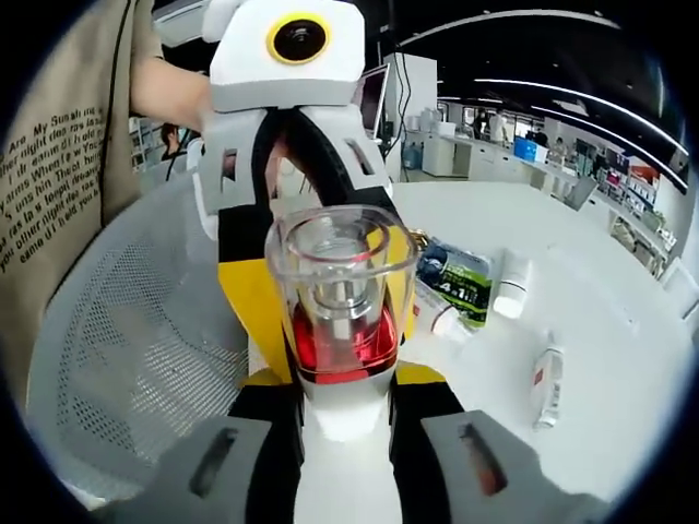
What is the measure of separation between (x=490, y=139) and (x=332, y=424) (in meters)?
4.488

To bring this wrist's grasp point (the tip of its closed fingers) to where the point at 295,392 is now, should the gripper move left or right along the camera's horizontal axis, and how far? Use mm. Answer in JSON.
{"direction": "left", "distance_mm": 32}

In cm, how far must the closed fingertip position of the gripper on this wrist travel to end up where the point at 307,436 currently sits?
9.4

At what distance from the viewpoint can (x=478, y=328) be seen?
221 mm

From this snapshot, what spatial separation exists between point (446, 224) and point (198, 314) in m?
0.452

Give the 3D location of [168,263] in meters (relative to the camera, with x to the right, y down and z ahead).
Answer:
(-0.202, 0.002, 0.203)

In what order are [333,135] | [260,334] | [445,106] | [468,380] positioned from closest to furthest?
[260,334], [333,135], [468,380], [445,106]

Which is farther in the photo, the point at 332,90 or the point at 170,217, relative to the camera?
the point at 170,217

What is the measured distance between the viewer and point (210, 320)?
0.224 meters

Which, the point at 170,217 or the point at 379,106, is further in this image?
the point at 379,106

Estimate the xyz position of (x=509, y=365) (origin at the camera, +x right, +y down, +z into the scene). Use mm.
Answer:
(167, 107, 175)

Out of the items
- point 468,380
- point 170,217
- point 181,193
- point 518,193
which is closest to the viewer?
point 468,380

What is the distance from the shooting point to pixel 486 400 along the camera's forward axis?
0.152 metres

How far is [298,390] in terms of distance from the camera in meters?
0.083

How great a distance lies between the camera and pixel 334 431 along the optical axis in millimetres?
89

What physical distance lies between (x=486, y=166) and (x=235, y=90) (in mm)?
3121

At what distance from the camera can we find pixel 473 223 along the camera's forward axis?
442 mm

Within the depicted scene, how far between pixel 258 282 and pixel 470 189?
0.759m

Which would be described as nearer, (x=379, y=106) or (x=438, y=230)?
(x=438, y=230)

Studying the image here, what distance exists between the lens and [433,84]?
11.173 feet

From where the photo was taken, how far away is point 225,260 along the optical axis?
7.8cm

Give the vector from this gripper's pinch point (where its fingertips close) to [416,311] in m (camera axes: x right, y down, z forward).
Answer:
(0.063, -0.001, 0.108)

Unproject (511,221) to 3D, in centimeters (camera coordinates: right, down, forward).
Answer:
(40.8, -10.0, 45.8)

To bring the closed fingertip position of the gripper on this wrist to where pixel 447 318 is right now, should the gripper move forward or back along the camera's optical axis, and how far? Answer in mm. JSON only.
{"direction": "forward", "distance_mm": 80}

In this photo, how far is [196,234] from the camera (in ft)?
0.866

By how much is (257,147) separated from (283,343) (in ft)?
0.293

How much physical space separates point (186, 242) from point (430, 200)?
0.539 metres
